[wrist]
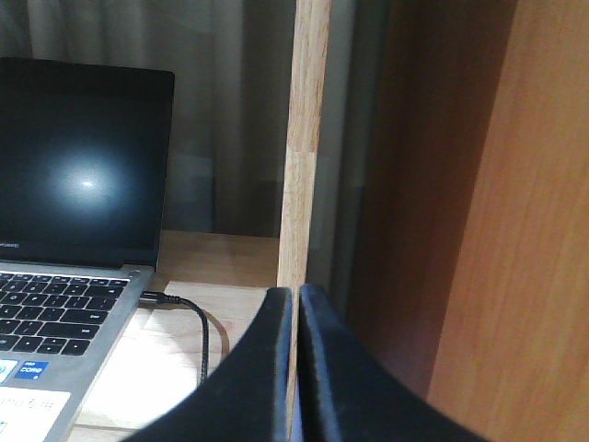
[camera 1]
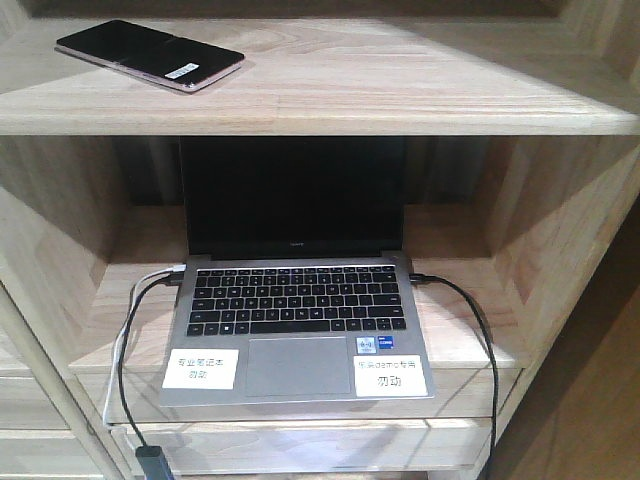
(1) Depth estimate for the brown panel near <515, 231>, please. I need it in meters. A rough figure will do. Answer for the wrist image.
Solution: about 0.33 meters
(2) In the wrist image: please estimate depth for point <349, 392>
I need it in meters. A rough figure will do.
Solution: about 0.07 meters
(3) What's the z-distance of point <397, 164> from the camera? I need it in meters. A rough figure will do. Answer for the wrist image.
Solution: about 0.63 meters
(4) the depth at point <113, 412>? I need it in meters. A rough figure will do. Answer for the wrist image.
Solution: about 0.33 meters
